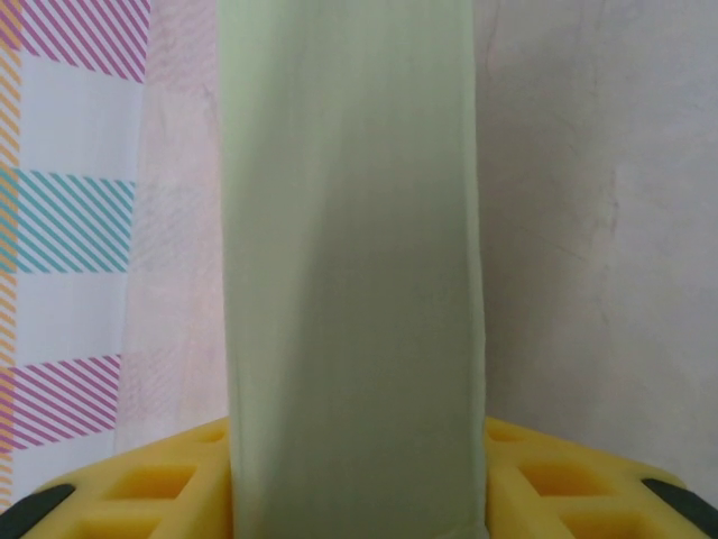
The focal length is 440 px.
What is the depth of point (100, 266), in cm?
40.9
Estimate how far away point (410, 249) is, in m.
0.066
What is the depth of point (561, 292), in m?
0.122
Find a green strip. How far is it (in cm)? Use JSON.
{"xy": [353, 258], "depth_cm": 6.6}
